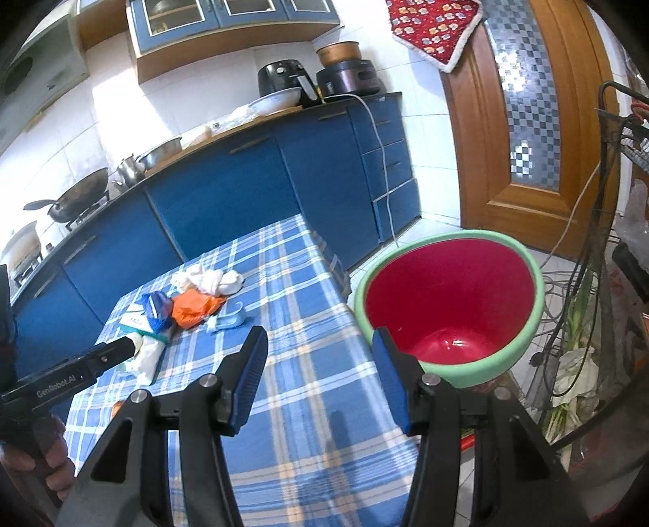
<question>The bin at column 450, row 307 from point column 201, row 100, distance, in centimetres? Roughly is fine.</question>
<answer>138 cm</answer>
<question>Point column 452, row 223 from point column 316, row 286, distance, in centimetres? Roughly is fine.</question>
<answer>129 cm</answer>
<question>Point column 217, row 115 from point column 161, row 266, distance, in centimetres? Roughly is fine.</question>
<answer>87 cm</answer>
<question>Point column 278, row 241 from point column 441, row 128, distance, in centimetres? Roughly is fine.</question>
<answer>110 cm</answer>
